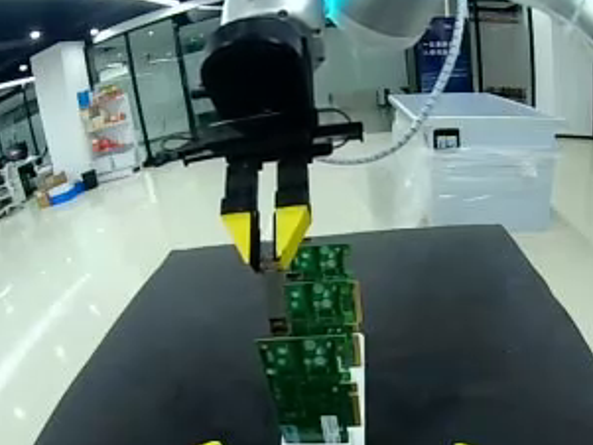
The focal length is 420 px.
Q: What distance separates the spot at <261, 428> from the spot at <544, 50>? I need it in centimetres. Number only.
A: 577.7
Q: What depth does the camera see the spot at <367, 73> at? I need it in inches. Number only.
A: 203.0
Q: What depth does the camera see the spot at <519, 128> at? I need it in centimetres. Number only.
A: 222.7
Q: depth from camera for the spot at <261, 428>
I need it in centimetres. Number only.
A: 38.8
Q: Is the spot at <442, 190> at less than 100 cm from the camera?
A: No
